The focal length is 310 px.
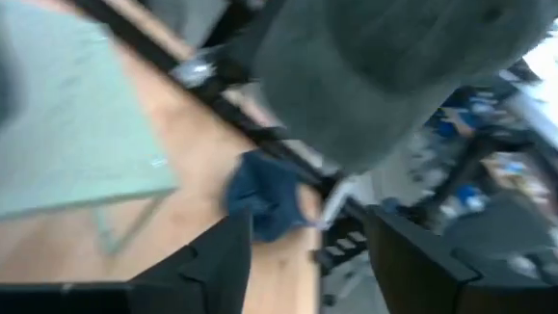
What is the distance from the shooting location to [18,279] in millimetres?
296

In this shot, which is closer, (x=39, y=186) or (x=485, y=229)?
(x=39, y=186)

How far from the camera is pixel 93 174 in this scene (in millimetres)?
245

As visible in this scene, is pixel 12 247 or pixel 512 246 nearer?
pixel 12 247

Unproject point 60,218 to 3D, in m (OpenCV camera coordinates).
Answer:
(-0.252, 0.071, 0.355)

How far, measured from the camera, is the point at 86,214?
37.8 cm

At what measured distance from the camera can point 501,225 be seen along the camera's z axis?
1828 millimetres

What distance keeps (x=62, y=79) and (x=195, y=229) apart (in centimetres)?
27.2

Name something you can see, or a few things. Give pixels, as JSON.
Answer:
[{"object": "held grey hat", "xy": [402, 63]}]

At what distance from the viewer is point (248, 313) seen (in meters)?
0.443

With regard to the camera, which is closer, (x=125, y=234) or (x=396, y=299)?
(x=396, y=299)

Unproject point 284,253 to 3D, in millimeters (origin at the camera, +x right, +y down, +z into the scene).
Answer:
(11, 179, 575)

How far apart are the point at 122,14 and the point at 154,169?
560 millimetres

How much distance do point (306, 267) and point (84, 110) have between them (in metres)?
0.465

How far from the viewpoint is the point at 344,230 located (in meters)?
0.853

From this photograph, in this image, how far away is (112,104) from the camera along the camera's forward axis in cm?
30.5

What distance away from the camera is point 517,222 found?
5.875 feet

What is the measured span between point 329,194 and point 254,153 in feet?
0.898
